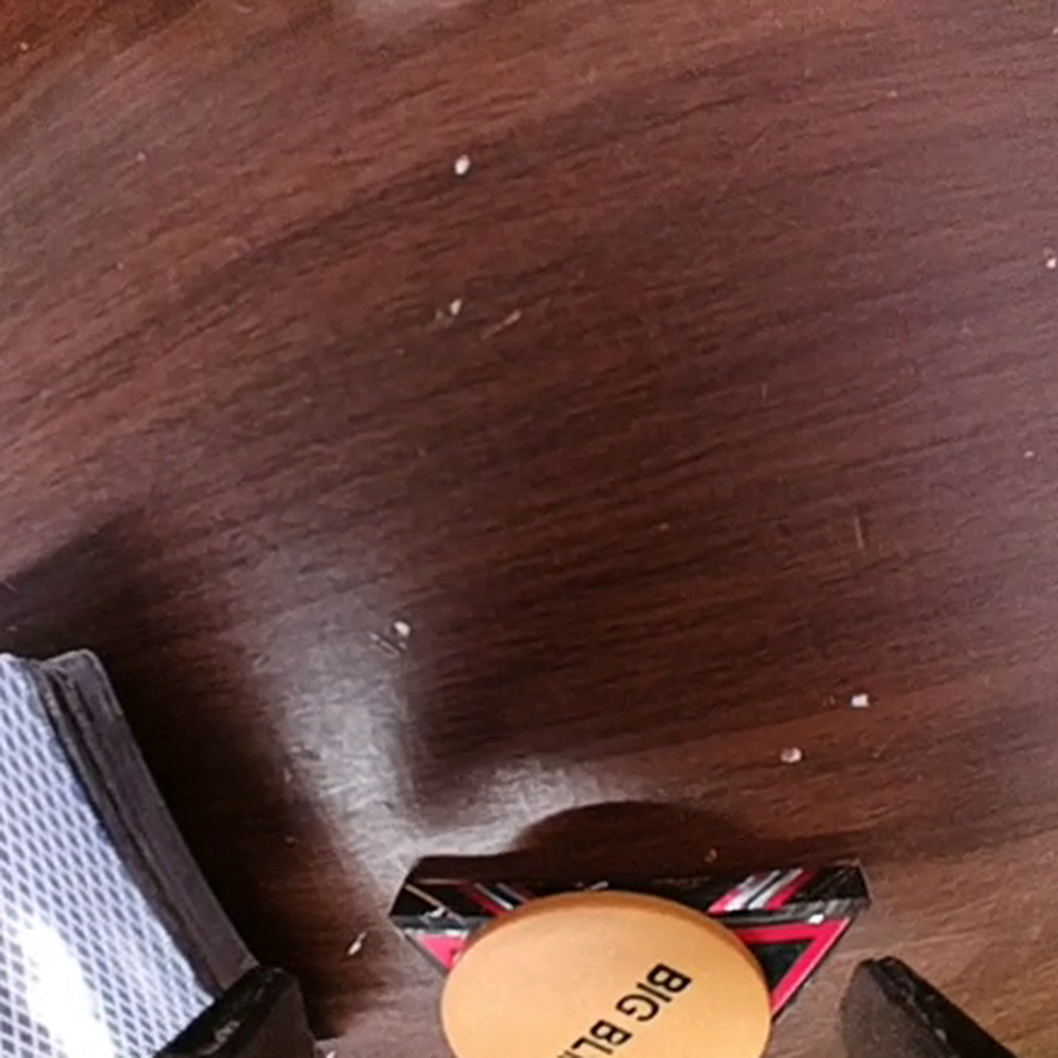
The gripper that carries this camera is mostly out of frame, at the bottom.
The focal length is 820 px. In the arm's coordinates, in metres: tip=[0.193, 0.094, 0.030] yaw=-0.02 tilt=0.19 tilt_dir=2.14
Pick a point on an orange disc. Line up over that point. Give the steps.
Orange disc: at (594, 1005)
Where the gripper would land: (581, 962)
Gap right in the picture ≈ 0.002 m
Gap up in the picture ≈ -0.008 m
Picture right, in the arm's axes = (cos(yaw), sin(yaw)) = (cos(-0.02), sin(-0.02)) = (1.000, -0.020)
Picture up, in the arm's axes = (-sin(yaw), cos(yaw)) = (0.020, 1.000)
Move = gap right * picture right + gap up * picture up = 0.002 * (1.000, -0.020) + (-0.008) * (0.020, 1.000) = (0.002, -0.008) m
New position = tip + move = (0.193, 0.094) + (0.002, -0.008) = (0.195, 0.086) m
Distance to move = sqrt(0.002^2 + (-0.008)^2) = 0.008 m
Lined up already (within 0.02 m)? 0.008 < 0.02, so yes
